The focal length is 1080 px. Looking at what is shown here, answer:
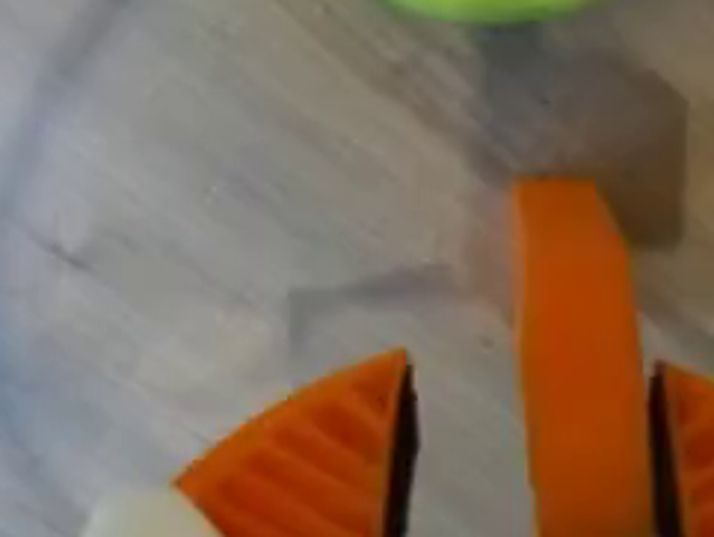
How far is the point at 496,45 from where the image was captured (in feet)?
0.758

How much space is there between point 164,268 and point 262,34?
0.057m

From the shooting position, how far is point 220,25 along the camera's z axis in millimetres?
235

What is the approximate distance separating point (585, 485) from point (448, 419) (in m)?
0.086

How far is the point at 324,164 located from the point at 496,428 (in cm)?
7.5

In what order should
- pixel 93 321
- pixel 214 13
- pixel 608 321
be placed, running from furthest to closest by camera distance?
pixel 93 321 → pixel 214 13 → pixel 608 321

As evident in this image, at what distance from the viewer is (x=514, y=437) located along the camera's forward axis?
0.260 m

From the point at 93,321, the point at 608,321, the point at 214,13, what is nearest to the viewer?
the point at 608,321

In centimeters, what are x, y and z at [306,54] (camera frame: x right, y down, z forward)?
(-1.0, -4.4, 23.5)

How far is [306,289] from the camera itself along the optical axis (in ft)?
0.826

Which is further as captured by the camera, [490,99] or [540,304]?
[490,99]

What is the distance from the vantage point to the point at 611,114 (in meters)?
0.233

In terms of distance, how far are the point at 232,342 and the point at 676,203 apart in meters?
0.107

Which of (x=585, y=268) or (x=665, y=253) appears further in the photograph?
(x=665, y=253)

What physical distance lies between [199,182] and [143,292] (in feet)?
0.097

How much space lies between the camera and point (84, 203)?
249mm

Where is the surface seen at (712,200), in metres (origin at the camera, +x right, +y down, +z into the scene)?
(0.080, -0.016, 0.237)

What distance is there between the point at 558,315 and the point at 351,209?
0.072 metres

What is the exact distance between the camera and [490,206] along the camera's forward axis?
242 millimetres

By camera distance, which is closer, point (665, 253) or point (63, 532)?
point (665, 253)

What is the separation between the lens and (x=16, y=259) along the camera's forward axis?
10.04 inches

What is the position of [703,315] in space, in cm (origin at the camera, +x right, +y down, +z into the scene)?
(8.1, 1.1, 24.6)

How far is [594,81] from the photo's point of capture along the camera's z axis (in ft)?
0.760
